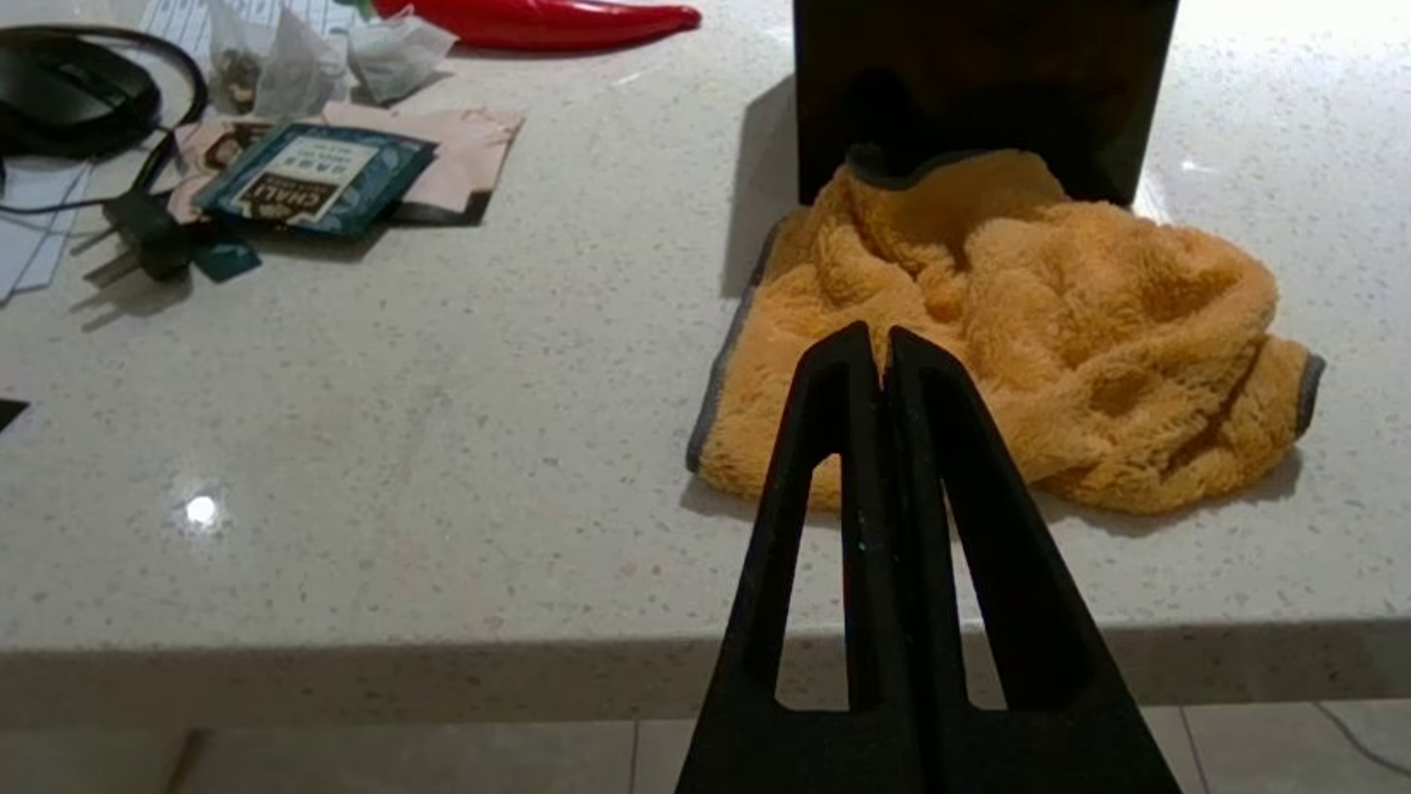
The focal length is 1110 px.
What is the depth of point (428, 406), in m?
0.36
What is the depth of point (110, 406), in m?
0.36
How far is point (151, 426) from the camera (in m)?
0.35
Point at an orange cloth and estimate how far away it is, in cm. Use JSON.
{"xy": [1097, 310], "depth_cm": 34.6}
